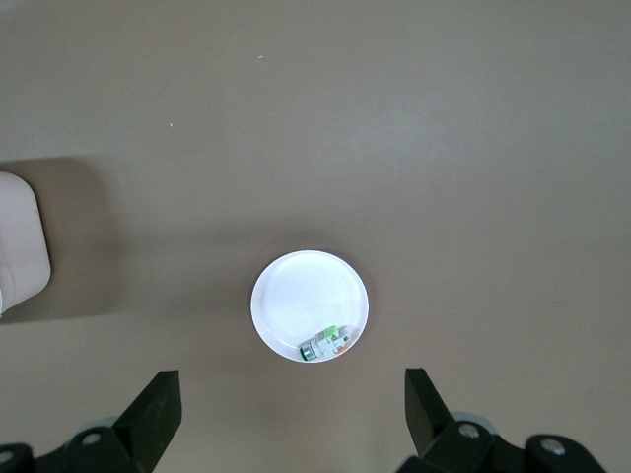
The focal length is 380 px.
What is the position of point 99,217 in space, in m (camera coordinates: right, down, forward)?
(-0.345, -0.033, 0.598)

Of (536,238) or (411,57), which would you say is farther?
(536,238)

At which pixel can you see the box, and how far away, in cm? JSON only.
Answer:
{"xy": [20, 246], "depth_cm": 53.5}

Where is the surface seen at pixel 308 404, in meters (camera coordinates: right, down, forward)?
(-0.016, 0.282, 0.643)

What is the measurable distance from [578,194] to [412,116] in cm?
28.1

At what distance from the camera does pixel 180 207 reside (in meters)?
0.593

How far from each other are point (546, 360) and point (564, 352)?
31 millimetres

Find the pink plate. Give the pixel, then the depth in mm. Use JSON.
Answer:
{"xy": [296, 291], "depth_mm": 605}

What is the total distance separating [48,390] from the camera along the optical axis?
649 mm

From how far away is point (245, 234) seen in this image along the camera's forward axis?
1.961ft

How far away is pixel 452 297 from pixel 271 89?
1.392 feet

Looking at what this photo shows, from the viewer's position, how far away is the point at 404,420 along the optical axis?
2.112ft

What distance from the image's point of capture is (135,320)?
0.625 meters

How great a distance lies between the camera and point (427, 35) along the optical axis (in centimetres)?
54.3

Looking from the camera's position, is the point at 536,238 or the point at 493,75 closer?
the point at 493,75

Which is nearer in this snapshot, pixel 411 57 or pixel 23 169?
pixel 411 57

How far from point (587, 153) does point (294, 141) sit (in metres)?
0.439

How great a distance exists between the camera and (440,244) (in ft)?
1.946

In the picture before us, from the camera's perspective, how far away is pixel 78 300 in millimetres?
621
